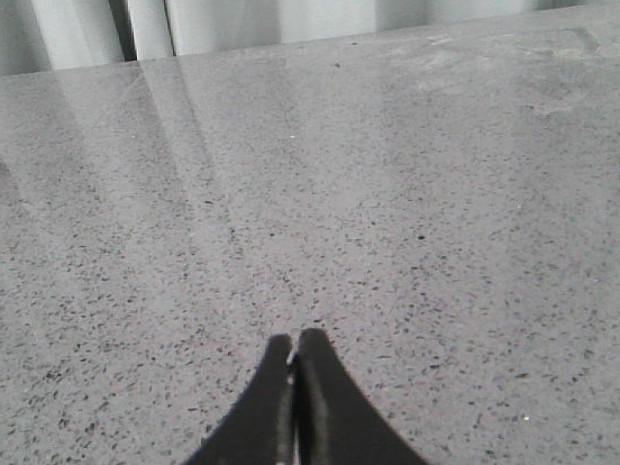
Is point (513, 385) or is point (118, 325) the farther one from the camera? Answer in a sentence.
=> Of point (513, 385) and point (118, 325), the more distant from the viewpoint is point (118, 325).
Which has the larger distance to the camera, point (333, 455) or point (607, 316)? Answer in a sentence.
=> In terms of distance to the camera, between point (333, 455) and point (607, 316) the larger belongs to point (607, 316).
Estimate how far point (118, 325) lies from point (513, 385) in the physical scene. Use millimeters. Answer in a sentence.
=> Going straight from point (513, 385) to point (118, 325) covers 158 mm.
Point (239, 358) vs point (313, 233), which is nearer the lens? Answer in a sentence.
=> Between point (313, 233) and point (239, 358), the nearer to the camera turns out to be point (239, 358).
